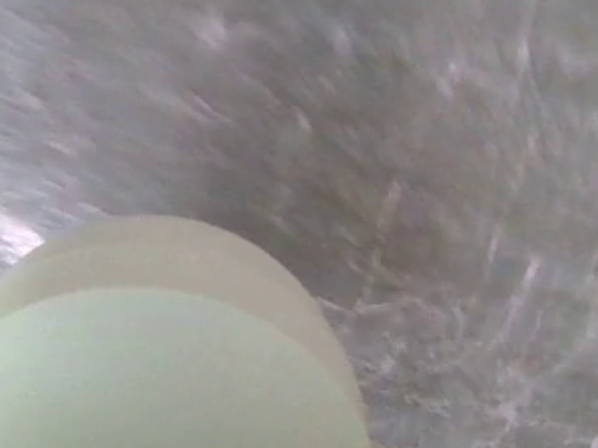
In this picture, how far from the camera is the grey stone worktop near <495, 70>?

Roughly 13.2 centimetres

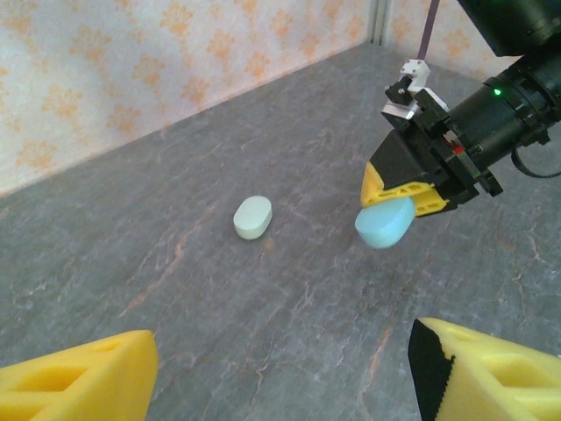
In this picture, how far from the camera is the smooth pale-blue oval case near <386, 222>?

Roughly 29.1 centimetres

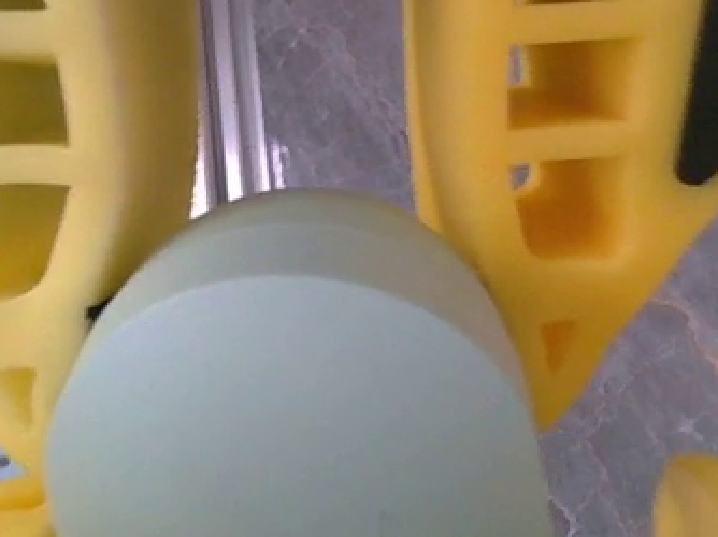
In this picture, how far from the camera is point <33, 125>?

Roughly 7.3 centimetres

